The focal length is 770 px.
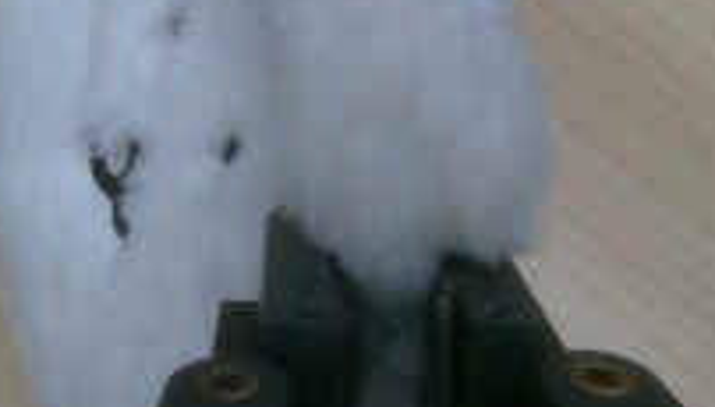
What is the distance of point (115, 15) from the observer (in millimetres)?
133

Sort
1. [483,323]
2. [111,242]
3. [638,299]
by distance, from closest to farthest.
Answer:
[483,323]
[111,242]
[638,299]

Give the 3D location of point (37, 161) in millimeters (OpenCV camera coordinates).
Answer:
(-60, -8, 141)

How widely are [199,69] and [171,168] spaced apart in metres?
0.016

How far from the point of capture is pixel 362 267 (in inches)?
3.57

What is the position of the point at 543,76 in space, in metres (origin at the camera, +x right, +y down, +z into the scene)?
(0.073, -0.050, 0.310)

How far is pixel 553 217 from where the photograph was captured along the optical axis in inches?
11.75

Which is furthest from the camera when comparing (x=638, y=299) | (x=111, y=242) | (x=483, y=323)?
(x=638, y=299)

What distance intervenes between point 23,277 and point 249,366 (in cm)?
8.5

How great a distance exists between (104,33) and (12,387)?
17.2cm

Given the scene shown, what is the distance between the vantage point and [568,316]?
0.291m

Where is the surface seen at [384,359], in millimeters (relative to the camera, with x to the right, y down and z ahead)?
(3, 19, 92)

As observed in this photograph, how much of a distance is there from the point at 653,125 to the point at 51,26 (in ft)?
0.798

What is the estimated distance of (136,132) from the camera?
127 mm

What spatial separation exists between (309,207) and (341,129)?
0.033ft

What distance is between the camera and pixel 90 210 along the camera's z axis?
13.3 cm

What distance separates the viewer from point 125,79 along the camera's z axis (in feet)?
0.428

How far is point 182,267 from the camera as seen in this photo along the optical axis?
0.114 meters

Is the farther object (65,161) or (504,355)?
(65,161)

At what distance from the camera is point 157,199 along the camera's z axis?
121 millimetres
